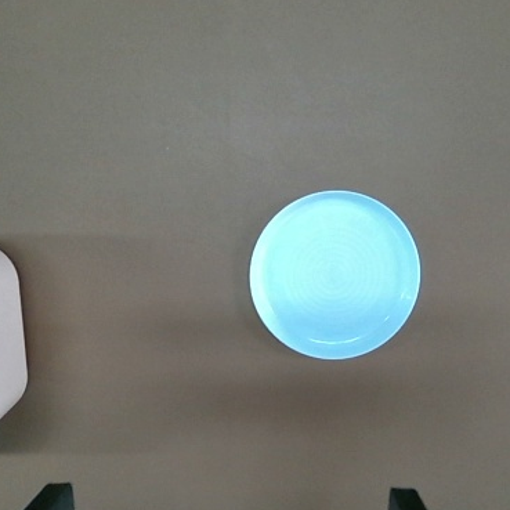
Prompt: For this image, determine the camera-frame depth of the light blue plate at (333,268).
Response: Somewhere near 590 millimetres.

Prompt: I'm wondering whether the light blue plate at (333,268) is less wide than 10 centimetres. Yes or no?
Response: no

